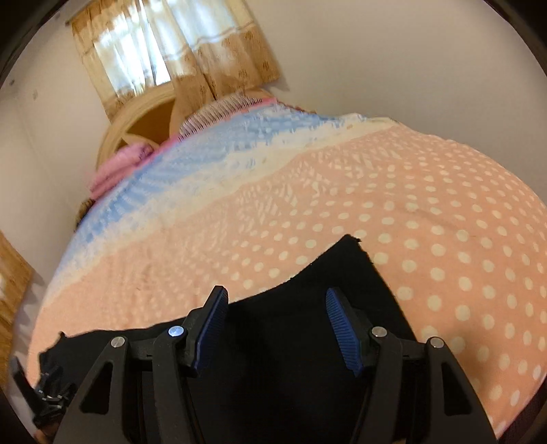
1. Need depth of the spot at column 157, row 171 from the camera. Answer in millimetres. A rough figure will do. Leave out the unit.
825
2. Can you tell how far the spot at column 169, row 73 is from the camera in millimetres? A rough figure will do. Leave out the unit.
1136
3. Find the depth of the spot at column 330, row 149. Answer in millimetres. A rough figure will do. Leave out the unit.
327
4. does the spot at column 187, row 174 sit closer to the lens than the spot at column 172, row 156 does
Write 1 for yes and 0 for no.
1
5. Measure the spot at column 157, row 171 to the spot at column 146, row 140, straight line. Answer in millimetres. A rough figure will do. Leave out the unit.
995
